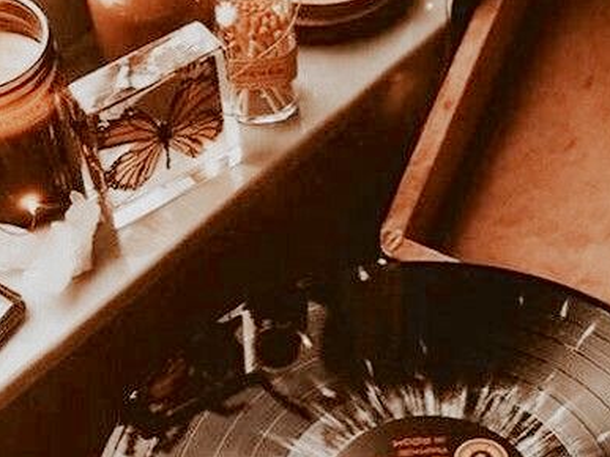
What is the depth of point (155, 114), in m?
1.027
